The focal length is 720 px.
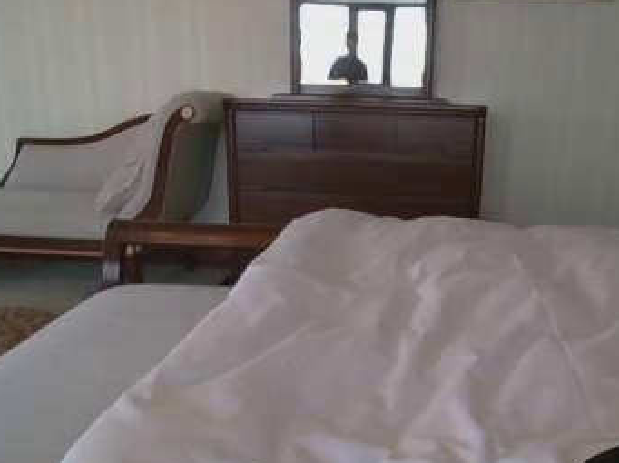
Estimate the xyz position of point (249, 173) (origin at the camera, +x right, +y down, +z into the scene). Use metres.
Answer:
(-0.259, -0.250, 3.299)

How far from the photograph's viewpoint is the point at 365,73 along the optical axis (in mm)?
3583

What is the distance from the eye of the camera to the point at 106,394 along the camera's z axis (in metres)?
1.156

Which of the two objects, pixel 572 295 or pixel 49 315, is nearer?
pixel 572 295

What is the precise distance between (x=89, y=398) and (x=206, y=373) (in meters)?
0.489

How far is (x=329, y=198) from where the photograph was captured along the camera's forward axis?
3.262 meters

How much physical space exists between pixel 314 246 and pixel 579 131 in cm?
253.2

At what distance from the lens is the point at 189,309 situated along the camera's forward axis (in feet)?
5.245

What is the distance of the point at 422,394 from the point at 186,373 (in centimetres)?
24.4

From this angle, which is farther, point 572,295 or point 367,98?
point 367,98

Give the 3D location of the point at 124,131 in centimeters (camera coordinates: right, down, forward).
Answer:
(-89.6, -47.6, 370.9)

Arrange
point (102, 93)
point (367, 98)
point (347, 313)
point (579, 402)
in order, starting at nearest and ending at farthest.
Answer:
point (579, 402)
point (347, 313)
point (367, 98)
point (102, 93)

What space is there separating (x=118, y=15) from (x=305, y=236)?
8.559ft

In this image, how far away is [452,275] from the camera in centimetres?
119.0

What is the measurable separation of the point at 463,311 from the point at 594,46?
2.879 meters

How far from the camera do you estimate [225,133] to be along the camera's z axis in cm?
340.2

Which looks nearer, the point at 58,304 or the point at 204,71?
the point at 58,304

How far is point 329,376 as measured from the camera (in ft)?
2.513

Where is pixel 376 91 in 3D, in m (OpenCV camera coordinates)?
(0.335, -0.671, 3.575)

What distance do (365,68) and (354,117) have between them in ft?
1.636

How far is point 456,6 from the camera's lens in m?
3.490

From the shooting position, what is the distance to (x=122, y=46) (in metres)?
3.728

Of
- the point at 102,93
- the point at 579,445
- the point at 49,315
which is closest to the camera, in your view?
the point at 579,445
